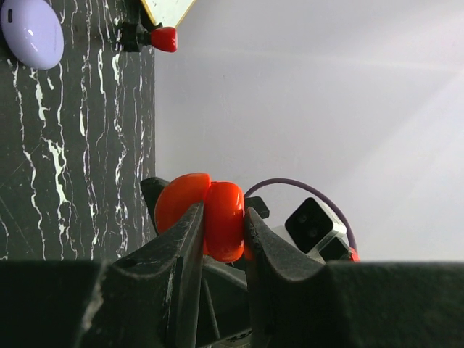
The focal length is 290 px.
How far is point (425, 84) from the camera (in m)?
0.662
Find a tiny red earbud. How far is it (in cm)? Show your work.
Position in the image: (163, 36)
Edges: (151, 39), (177, 39)
Size in the image = 177 − 151 = 26 px
True size ≈ 3.9 cm
Distance = focal length × true size / size in the image = 290 × 3.9 / 26 = 43.5 cm
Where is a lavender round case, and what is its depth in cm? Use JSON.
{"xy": [31, 28], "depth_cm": 18.7}
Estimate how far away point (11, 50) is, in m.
0.191
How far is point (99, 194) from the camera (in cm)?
35.6
